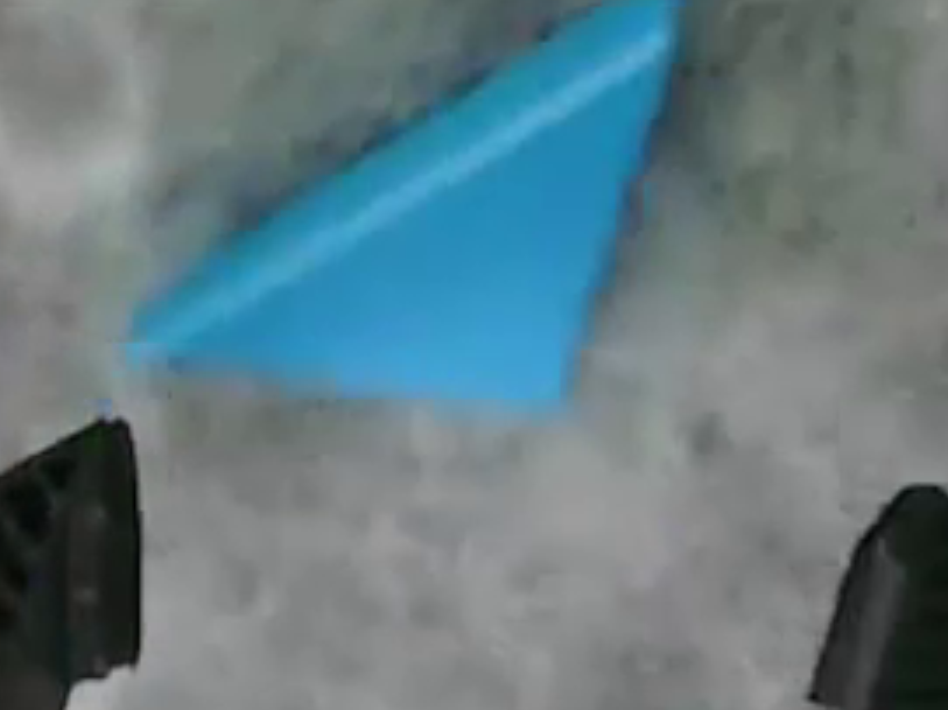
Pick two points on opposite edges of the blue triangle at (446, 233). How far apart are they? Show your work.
Real size ≈ 2.5 cm
Opposite edges: (386, 144), (558, 399)
Size in pixels = √((558 - 386)² + (399 - 144)²) = 308 px
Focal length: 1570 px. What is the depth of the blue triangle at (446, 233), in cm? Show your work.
Distance from the camera = focal length · real size / size in pixels = 1570 · 2.5 / 308 = 12.7 cm
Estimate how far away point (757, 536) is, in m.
0.14
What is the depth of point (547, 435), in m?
0.14
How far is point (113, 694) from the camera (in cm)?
15.5
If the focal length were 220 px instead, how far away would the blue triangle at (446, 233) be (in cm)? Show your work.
Distance from the camera = focal length · real size / size in pixels = 220 · 2.5 / 308 = 1.8 cm
